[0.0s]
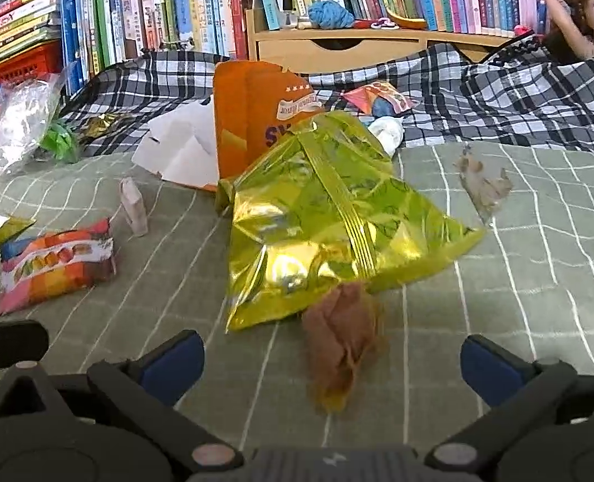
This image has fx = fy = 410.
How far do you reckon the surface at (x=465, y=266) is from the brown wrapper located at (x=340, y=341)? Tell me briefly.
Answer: approx 0.096 m
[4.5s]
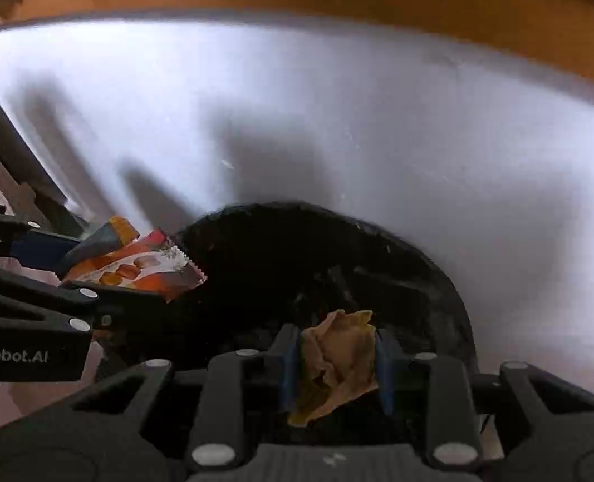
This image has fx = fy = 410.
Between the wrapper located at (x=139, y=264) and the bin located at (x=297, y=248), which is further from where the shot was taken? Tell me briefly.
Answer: My answer is the bin.
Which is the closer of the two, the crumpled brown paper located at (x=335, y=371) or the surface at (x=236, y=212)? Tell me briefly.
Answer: It looks like the crumpled brown paper located at (x=335, y=371) is nearer.
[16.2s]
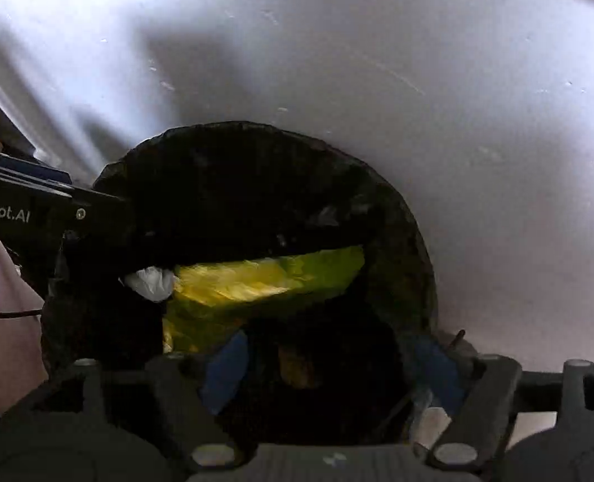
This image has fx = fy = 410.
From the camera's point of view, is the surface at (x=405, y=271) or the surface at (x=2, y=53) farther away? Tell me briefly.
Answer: The surface at (x=2, y=53) is farther.
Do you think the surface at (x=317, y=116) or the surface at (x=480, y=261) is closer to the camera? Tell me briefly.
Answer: The closer one is the surface at (x=317, y=116).
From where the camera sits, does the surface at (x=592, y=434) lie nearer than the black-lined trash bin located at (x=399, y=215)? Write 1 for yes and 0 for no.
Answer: 1
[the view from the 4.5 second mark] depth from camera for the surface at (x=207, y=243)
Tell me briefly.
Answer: Close to 0.334 m.
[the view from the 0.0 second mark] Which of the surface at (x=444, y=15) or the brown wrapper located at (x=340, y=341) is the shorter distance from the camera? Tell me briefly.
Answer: The brown wrapper located at (x=340, y=341) is closer to the camera.
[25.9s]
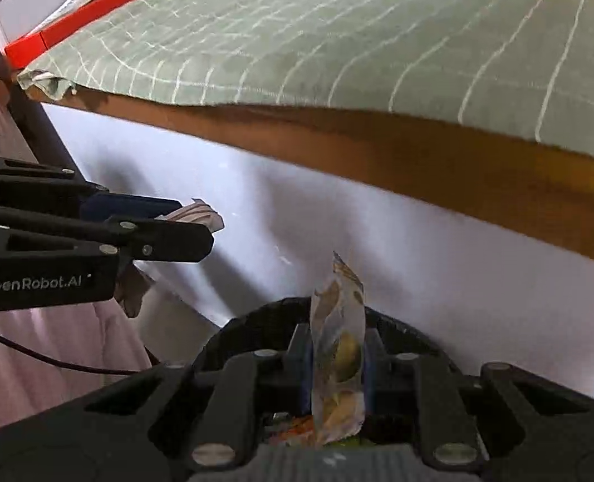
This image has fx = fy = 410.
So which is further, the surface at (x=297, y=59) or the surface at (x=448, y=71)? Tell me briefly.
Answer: My answer is the surface at (x=297, y=59).
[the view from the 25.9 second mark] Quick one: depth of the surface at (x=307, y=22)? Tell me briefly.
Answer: 0.246 m or so.
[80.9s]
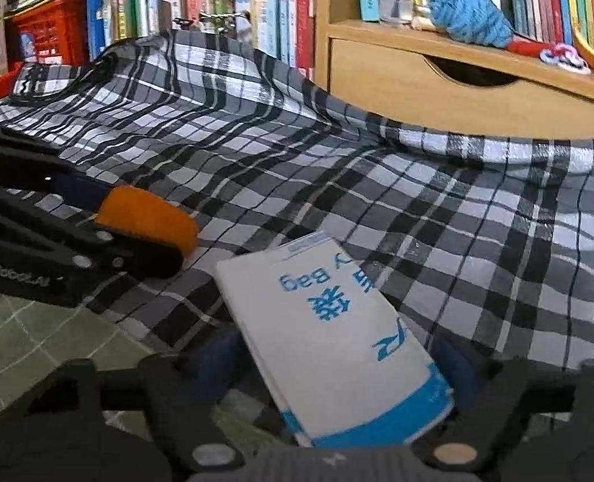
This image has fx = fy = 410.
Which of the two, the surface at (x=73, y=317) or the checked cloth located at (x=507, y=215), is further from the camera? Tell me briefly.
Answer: The checked cloth located at (x=507, y=215) is farther.
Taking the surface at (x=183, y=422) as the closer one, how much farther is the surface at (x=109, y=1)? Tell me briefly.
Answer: 0.353 m farther.
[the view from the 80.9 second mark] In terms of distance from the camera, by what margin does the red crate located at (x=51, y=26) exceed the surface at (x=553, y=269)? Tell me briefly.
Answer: Just about 0.283 m.
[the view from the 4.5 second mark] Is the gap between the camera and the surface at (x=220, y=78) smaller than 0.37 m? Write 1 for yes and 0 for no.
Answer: 1
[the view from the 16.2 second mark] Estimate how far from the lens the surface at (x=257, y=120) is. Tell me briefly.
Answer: It's 0.286 m away.
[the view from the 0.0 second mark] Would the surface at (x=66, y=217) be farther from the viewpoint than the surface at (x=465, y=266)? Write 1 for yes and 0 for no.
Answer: 1
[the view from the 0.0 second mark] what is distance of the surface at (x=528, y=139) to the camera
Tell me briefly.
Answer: Close to 0.331 m.
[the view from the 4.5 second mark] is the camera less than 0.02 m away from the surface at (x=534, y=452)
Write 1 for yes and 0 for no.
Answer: 0
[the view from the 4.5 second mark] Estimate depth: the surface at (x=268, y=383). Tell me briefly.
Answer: About 0.091 m.
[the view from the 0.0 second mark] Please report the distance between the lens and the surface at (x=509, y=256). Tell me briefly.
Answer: Roughly 0.214 m from the viewpoint.
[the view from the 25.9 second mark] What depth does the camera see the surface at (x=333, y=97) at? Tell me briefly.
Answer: It's about 0.173 m away.
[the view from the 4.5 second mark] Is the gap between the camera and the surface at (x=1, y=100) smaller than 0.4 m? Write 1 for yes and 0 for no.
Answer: 0
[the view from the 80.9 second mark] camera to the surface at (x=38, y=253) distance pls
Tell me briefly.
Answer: Approximately 0.128 m.
